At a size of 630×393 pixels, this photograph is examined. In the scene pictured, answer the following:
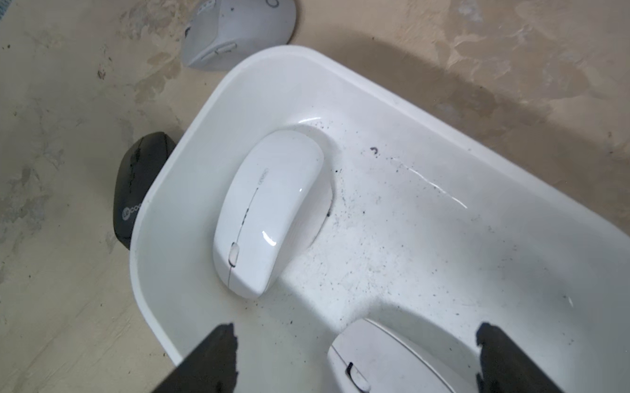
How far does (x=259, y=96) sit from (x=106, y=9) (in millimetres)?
290

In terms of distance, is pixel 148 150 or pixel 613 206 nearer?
pixel 613 206

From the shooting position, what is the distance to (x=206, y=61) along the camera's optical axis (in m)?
0.27

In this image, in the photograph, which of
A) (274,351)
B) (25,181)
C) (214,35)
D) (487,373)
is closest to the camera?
(487,373)

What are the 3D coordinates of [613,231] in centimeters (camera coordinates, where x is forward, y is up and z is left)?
(10.7, -1.3, -11.3)

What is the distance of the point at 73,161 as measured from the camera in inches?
13.93

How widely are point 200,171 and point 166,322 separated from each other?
8.5 cm

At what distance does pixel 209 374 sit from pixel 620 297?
157 millimetres

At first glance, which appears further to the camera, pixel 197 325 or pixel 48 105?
pixel 48 105

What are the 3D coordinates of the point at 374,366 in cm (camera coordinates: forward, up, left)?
(17.6, -8.4, -3.3)

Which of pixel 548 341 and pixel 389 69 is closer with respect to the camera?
pixel 548 341

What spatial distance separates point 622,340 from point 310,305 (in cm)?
16.6

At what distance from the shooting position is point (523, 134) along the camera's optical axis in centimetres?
18.0

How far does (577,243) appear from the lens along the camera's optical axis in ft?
0.43

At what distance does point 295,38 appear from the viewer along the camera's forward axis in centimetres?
26.5

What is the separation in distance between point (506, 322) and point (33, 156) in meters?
0.47

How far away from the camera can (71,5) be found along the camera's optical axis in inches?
15.98

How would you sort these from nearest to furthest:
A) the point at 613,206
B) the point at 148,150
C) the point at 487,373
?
the point at 487,373 < the point at 613,206 < the point at 148,150

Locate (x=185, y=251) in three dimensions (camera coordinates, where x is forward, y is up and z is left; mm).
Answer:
(227, -32, 84)

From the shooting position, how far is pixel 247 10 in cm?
24.6

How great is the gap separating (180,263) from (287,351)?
0.288 ft

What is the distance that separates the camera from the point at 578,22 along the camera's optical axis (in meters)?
0.17

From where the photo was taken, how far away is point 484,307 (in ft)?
0.58
